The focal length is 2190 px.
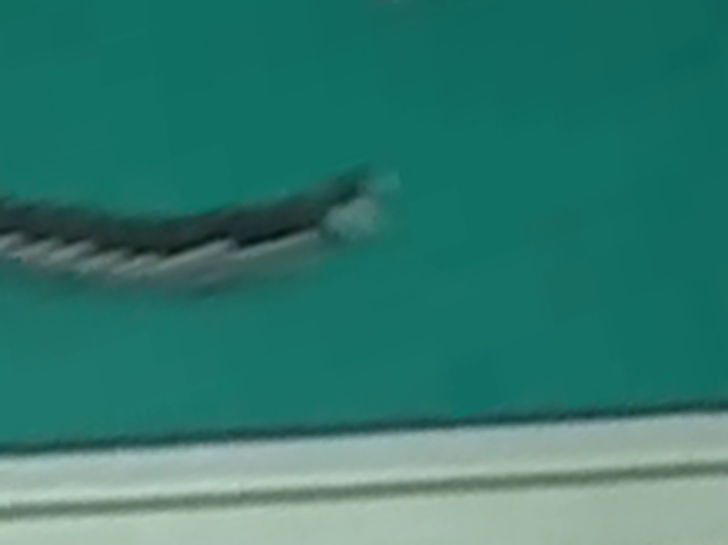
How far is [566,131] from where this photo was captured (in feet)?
1.103

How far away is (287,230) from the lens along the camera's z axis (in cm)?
30.9

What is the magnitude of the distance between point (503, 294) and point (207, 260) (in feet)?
0.159

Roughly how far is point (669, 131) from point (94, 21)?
9.0 cm

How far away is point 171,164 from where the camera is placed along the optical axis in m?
0.322

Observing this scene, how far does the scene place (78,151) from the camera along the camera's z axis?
323mm

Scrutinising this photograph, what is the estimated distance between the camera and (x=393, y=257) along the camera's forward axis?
1.058 ft

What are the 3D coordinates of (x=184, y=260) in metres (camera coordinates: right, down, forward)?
(-0.025, -0.002, 0.307)

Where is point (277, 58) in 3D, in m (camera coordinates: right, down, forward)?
(-0.013, -0.032, 0.322)

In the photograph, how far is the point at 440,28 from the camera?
33.2 cm

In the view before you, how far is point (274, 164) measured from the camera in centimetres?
32.1

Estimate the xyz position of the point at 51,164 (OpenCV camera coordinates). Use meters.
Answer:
(-0.046, -0.016, 0.323)

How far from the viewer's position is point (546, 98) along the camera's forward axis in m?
0.336

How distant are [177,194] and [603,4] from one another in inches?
2.88

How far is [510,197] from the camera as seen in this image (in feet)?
1.091
